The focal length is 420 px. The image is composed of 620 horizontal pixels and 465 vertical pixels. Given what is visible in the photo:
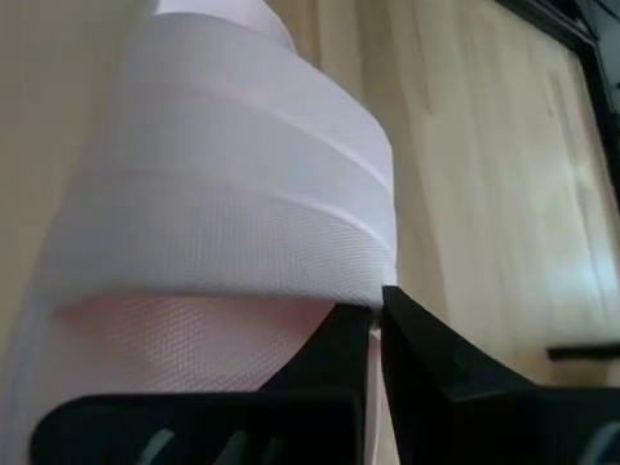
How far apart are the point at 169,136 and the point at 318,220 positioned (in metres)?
0.041

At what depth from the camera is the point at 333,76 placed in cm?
27.3

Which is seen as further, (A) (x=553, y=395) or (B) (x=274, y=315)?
(B) (x=274, y=315)

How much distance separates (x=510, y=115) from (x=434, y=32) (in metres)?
0.108

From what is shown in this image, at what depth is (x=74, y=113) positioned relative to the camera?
0.617ft

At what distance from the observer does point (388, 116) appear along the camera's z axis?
0.955 ft

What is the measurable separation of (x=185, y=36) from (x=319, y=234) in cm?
6.8

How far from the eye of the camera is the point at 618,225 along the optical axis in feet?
1.487

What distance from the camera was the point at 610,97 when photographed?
1.613 feet

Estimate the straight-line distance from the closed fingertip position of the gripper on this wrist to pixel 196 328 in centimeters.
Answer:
5.2

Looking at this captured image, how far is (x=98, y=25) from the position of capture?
0.671 ft

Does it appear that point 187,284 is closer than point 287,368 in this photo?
No

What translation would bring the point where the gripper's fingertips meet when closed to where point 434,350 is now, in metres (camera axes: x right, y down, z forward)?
(0.003, 0.001, -0.039)

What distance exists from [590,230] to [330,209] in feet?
1.373

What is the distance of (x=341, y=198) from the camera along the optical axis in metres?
0.112

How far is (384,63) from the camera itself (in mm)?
304

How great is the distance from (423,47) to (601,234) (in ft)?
0.927

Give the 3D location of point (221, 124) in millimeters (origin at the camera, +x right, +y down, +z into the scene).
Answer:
(-22, -27, 106)

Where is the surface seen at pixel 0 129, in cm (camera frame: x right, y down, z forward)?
(-12.2, -4.1, 17.2)

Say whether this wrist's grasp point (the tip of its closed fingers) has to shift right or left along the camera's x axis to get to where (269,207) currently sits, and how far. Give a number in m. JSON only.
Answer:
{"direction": "left", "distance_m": 0.027}

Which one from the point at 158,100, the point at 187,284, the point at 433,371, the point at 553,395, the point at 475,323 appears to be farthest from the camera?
the point at 475,323

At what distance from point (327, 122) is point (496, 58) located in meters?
0.355

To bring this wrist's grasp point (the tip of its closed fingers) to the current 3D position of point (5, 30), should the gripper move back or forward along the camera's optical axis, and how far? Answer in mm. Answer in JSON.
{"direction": "forward", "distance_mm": 75}

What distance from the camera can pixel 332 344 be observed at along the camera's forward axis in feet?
0.239

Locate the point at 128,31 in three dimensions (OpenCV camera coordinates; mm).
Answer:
(-90, -100, 213)

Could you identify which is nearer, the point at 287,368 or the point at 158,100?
the point at 287,368

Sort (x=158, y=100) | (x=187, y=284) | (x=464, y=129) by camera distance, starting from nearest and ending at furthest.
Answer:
1. (x=187, y=284)
2. (x=158, y=100)
3. (x=464, y=129)
